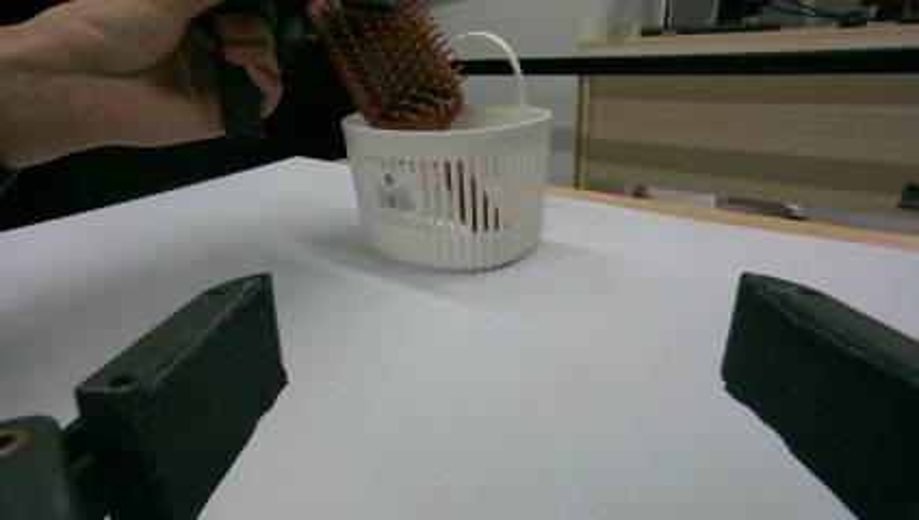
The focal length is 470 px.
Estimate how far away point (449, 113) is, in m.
0.350
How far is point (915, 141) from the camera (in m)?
1.054
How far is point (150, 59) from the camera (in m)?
0.263
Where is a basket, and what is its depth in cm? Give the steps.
Location: (451, 183)
Edges: (354, 175), (548, 136)
Apparent size = √((548 - 354)² + (175 - 136)²) = 198 px
Physical size ≈ 14.1 cm
Depth = focal length × physical size / apparent size = 470 × 14.1 / 198 = 33.5 cm
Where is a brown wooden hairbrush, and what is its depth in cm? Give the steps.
Location: (384, 44)
Edges: (346, 81), (439, 35)
Apparent size = √((439 - 346)² + (81 - 35)²) = 104 px
Physical size ≈ 7.7 cm
Depth = focal length × physical size / apparent size = 470 × 7.7 / 104 = 34.8 cm
